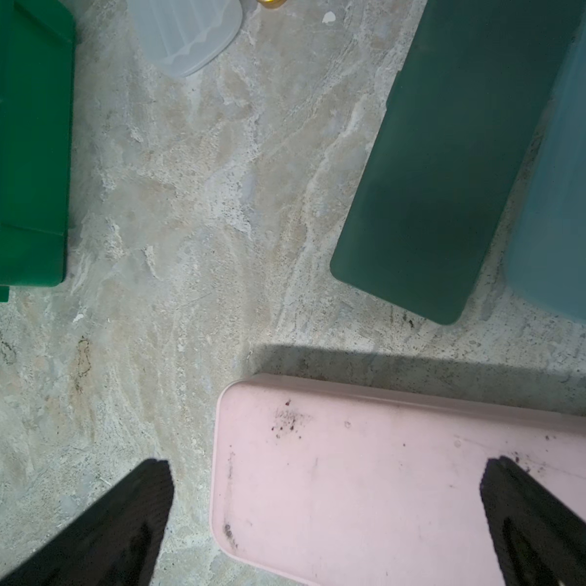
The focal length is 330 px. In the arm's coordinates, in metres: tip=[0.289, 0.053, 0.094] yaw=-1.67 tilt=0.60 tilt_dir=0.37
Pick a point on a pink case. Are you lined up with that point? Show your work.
Pink case: at (346, 470)
Where the gripper would land, going straight down: (356, 414)
Gap right in the image ≈ -0.004 m
Gap up in the image ≈ -0.026 m
Image right, in the arm's axes = (cos(yaw), sin(yaw)) = (cos(-1.67), sin(-1.67)) = (-0.099, -0.995)
Image up, in the arm's axes = (-sin(yaw), cos(yaw)) = (0.995, -0.099)
Move = gap right · image right + gap up · image up = -0.004 · (-0.099, -0.995) + (-0.026) · (0.995, -0.099) = (-0.025, 0.007) m
New position = tip + move = (0.289, 0.053) + (-0.025, 0.007) = (0.264, 0.060) m
Length of the move = √((-0.025)² + 0.007²) = 0.026 m
Lined up (within 0.02 m)? 0.026 ≥ 0.02, so no
